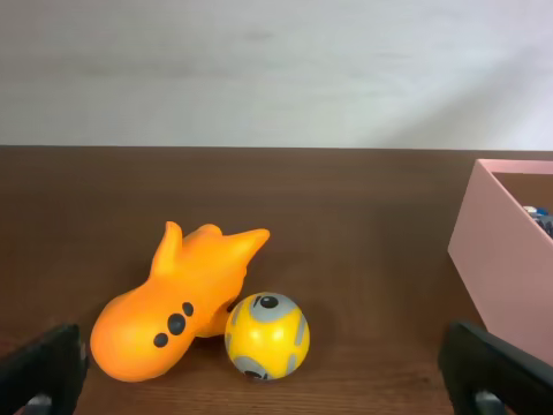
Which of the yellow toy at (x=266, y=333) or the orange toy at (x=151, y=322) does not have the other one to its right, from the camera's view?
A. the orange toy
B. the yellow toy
B
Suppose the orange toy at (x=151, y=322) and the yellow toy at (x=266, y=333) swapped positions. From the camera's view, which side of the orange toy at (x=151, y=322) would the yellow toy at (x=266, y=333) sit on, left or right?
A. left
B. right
A
